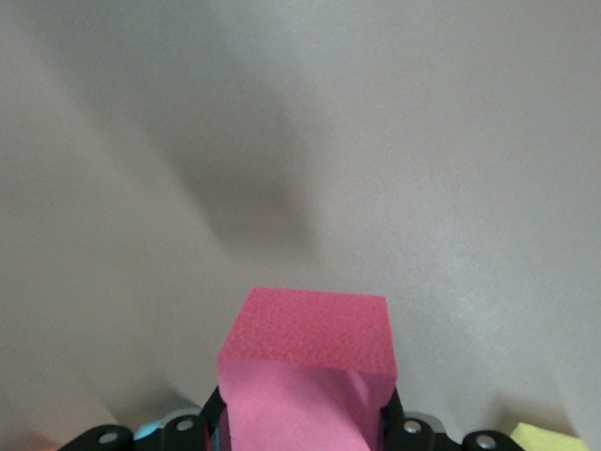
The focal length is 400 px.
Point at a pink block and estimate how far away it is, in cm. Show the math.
Location: (306, 359)
Edge pixels: (220, 392), (392, 392)
Size in the image = 392 - 220 = 172 px
Real size: about 5.6 cm
Distance from the camera = focal length * real size / size in the image = 400 * 5.6 / 172 = 13.0 cm
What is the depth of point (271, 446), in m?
0.136
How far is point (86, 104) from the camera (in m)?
0.255
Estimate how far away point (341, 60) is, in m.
0.246
